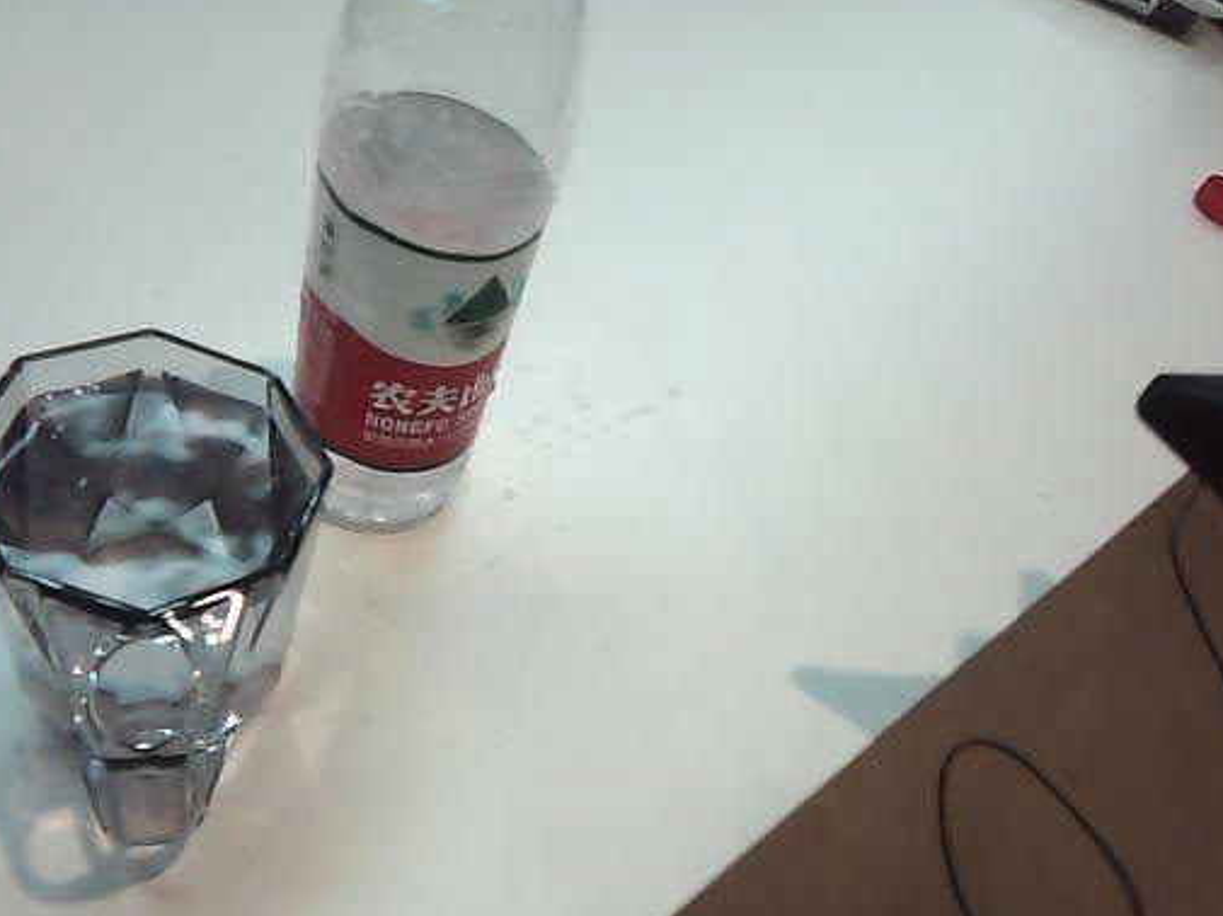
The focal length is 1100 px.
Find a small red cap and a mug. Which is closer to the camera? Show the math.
Small red cap: at (1221, 197), depth: about 66.9 cm
Mug: at (139, 563), depth: about 24.8 cm
Compare the depths: 24.8 < 66.9
Answer: mug
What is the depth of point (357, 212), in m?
0.285
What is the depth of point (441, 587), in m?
0.381
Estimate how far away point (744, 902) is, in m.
0.352
